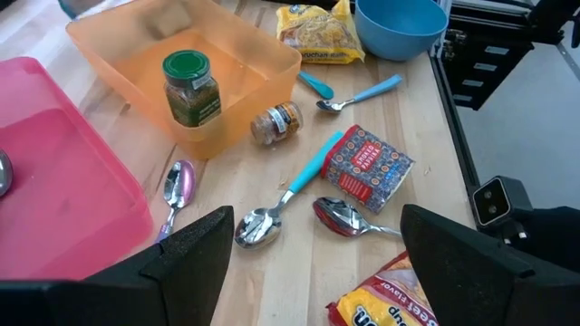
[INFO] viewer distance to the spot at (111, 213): 30.0 cm.
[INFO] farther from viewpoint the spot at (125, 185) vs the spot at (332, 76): The spot at (332, 76).
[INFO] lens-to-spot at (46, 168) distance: 32.1 cm.
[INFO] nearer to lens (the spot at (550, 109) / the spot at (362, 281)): The spot at (362, 281).
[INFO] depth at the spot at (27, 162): 32.3 cm.
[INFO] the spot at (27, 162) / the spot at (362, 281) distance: 38.3 cm.
